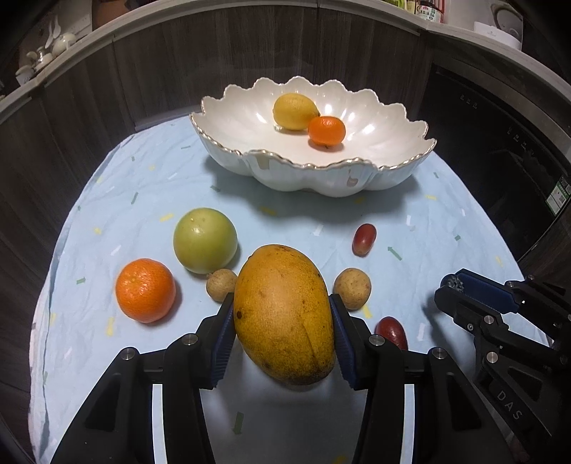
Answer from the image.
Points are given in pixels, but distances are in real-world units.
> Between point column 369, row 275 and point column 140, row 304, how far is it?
Around 0.164 m.
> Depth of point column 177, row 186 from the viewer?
Somewhere near 0.219 m.
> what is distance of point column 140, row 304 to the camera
Depth: 0.113 m.
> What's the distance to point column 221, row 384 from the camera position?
Looks like 0.111 m.
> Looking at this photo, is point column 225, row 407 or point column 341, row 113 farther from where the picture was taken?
It's point column 341, row 113.
